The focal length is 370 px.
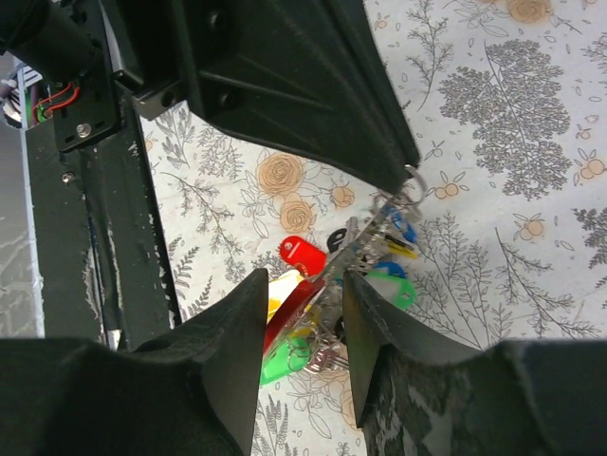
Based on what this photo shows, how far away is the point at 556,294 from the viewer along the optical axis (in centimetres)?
23.9

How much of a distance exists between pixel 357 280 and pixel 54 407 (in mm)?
106

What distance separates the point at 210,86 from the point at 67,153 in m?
0.31

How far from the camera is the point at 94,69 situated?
0.37 meters

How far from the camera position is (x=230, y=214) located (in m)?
0.31

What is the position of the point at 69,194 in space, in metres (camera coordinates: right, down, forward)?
(-0.226, -0.036, 0.350)

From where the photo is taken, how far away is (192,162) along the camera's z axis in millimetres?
331

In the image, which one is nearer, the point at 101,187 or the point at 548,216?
the point at 548,216

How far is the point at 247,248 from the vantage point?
0.30 meters

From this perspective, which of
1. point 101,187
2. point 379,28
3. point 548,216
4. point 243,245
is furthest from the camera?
point 101,187

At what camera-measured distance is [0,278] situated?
1.132ft

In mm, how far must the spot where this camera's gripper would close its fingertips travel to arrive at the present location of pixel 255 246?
153

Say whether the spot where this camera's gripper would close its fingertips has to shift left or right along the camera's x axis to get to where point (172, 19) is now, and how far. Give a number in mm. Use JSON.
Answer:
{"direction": "left", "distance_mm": 40}

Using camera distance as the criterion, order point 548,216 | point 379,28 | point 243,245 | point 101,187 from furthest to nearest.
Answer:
point 101,187 > point 379,28 > point 243,245 > point 548,216

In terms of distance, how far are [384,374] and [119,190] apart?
13.24 inches

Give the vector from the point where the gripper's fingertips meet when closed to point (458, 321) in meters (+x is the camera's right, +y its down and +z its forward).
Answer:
(0.103, 0.041, 0.099)

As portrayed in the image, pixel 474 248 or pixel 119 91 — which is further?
pixel 119 91

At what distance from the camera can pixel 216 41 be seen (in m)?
0.12

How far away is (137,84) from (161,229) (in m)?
0.21

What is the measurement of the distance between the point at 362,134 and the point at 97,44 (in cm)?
38.8

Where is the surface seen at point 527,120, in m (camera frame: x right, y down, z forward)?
(0.163, -0.083, 0.271)

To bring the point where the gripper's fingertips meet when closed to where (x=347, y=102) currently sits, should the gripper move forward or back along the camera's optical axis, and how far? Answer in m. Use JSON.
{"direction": "back", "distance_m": 0.036}

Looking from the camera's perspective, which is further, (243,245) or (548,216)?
(243,245)

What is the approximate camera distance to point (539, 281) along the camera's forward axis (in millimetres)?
243

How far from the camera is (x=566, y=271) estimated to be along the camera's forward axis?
24.1cm

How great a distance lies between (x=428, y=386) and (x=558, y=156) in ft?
0.91

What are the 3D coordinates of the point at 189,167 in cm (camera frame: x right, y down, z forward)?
(-10.5, -5.8, 33.1)
